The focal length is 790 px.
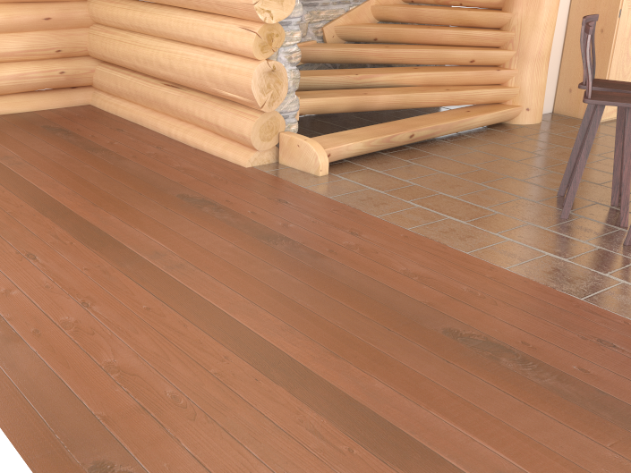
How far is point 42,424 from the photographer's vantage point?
3.14 metres

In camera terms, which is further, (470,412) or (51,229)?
(51,229)

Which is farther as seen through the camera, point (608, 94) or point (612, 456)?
point (608, 94)

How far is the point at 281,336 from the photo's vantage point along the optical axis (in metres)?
3.94

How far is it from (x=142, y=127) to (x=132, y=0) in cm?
128

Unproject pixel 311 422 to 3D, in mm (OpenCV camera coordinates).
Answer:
(-18, 768, 3250)

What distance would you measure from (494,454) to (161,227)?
2.94 meters

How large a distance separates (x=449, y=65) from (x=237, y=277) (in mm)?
4838

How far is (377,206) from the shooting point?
5.88m

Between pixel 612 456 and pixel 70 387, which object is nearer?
pixel 612 456

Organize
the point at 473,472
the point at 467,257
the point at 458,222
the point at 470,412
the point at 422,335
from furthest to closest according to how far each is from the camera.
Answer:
the point at 458,222
the point at 467,257
the point at 422,335
the point at 470,412
the point at 473,472

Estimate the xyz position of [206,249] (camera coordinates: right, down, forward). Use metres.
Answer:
(-0.69, 0.08, 4.97)

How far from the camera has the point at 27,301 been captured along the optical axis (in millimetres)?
4165

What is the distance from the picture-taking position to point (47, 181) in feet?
20.2

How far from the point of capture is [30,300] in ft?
13.7

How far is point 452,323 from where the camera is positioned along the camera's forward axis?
4162 millimetres

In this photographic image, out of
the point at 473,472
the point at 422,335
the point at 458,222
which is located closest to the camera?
the point at 473,472

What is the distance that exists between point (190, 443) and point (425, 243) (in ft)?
8.46

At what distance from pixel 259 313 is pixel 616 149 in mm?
3292

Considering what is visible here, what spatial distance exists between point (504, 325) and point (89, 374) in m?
2.10

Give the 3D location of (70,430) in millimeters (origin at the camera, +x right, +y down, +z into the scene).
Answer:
(-984, 780, 3106)

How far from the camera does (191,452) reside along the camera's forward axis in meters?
3.01

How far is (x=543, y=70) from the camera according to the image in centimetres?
853
